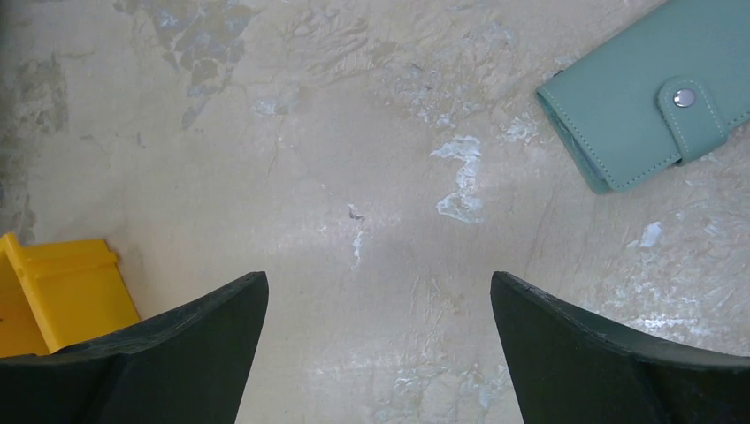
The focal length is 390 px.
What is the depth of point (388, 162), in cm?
27.5
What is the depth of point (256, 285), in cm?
13.3
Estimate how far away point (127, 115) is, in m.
0.355
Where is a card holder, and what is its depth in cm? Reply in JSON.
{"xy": [646, 103], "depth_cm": 20.5}
